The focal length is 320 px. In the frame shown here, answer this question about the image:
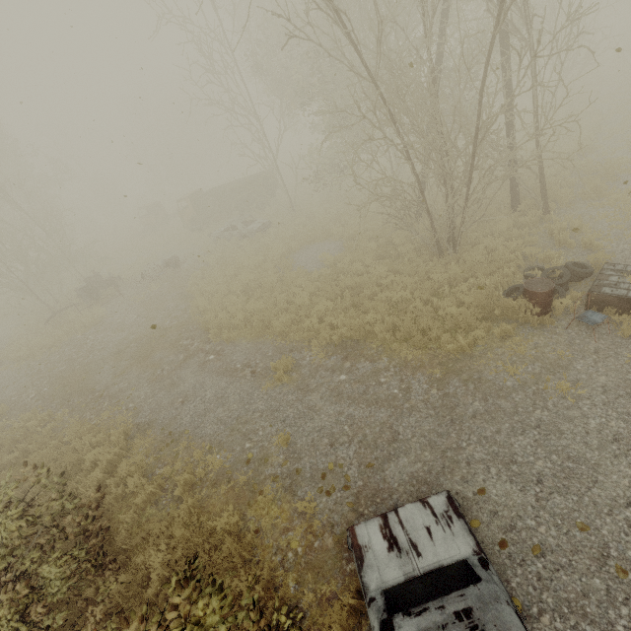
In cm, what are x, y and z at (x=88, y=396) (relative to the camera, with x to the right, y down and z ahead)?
(-802, 287, 1114)

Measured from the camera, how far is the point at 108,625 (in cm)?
491

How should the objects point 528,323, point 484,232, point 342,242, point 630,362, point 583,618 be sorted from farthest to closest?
point 342,242 → point 484,232 → point 528,323 → point 630,362 → point 583,618

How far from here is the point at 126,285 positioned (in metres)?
20.6

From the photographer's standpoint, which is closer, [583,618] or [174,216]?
[583,618]

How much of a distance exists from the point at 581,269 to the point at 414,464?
6.32 m

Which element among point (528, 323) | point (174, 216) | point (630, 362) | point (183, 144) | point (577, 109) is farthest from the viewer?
point (183, 144)

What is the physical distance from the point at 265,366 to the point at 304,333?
1523mm

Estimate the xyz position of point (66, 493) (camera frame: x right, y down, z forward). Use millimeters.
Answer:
(-5613, 4012, 7113)

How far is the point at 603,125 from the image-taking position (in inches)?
653

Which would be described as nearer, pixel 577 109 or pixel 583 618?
pixel 583 618

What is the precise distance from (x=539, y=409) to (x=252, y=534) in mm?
5639

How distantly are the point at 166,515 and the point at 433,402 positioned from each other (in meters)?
6.05

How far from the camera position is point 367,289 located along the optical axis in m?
10.8

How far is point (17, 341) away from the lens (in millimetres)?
16094

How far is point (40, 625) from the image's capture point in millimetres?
4648

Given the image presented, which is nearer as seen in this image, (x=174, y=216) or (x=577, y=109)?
(x=577, y=109)

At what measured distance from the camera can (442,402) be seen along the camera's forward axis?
21.7 feet

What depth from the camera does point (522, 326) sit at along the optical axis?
7.40 meters

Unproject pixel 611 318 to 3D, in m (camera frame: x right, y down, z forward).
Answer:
(6.39, 0.07, 6.80)

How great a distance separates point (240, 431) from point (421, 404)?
14.2ft

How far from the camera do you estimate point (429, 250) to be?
11359mm

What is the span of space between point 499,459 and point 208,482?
575 centimetres
